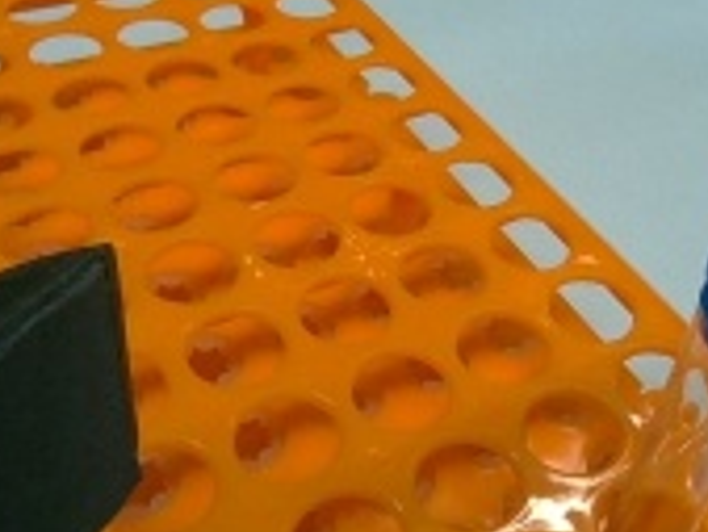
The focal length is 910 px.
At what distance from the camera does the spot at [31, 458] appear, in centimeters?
7.5
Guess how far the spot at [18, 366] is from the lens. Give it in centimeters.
7.3
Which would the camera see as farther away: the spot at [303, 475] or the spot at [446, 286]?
spot at [446, 286]
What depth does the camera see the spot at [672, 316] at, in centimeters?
18.3
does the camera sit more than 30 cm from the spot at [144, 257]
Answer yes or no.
No.
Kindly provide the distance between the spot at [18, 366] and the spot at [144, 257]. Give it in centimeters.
11.9
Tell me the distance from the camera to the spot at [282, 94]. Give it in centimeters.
23.5
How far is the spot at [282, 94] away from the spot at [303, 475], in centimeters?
11.2
